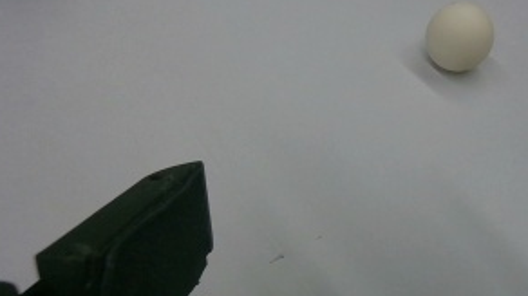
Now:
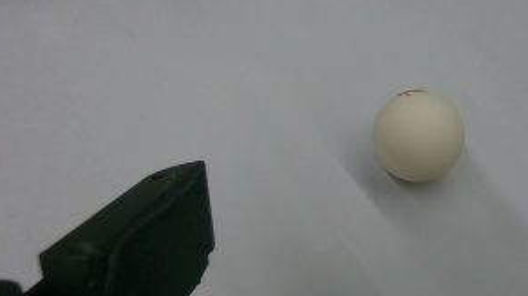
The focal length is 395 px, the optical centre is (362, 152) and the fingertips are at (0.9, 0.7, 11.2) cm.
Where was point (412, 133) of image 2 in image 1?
[457, 31]
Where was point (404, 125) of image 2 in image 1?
[452, 21]
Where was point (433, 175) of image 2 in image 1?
[469, 66]
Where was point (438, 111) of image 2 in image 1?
[476, 13]
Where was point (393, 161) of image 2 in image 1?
[442, 50]
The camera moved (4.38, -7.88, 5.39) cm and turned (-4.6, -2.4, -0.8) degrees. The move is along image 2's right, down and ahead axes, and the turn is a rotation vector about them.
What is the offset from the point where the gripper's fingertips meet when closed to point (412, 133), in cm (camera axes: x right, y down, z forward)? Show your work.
In image 1: (457, 31)
Lens distortion: small
Without the rotation = (457, 31) rotated by (4.6, 2.4, 0.8) degrees = (480, -5)
Disparity in y = -5 - 133 = -138 px
Pixels from centre = -5 - 152 = -157 px
Depth = (focal length * move down - pixels from centre * move ahead) / disparity = (395 * (-7.88) - (-157) * 5.39) / (-138) = (-3112.6 - (-846.23)) / (-138) = -2266.37 / (-138) = 16.4 cm
Right of the camera = (x - centre x) * depth / focal length = (412 - 362) * 16.4 / 395 = 2.1 cm
Down from the camera = (y - centre y) * depth / focal length = (133 - 152) * 16.4 / 395 = -0.8 cm
Offset = (right, down, depth) - fingertips = (2.1, -0.8, 16.4) - (0.9, 0.7, 11.2) = (1.2, -1.5, 5.2) cm
Between the fingers? no
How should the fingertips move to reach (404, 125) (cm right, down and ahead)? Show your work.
In image 1: (452, 21)
Lens distortion: small
Without the rotation = (452, 21) rotated by (4.6, 2.4, 0.8) degrees = (475, -15)
Disparity in y = -15 - 125 = -140 px
Pixels from centre = -15 - 152 = -167 px
Depth = (focal length * move down - pixels from centre * move ahead) / disparity = (395 * (-7.88) - (-167) * 5.39) / (-140) = (-3112.6 - (-900.13)) / (-140) = -2212.47 / (-140) = 15.8 cm
Right of the camera = (x - centre x) * depth / focal length = (404 - 362) * 15.8 / 395 = 1.7 cm
Down from the camera = (y - centre y) * depth / focal length = (125 - 152) * 15.8 / 395 = -1.1 cm
Offset = (right, down, depth) - fingertips = (1.7, -1.1, 15.8) - (0.9, 0.7, 11.2) = (0.8, -1.8, 4.6) cm
Between the fingers? no
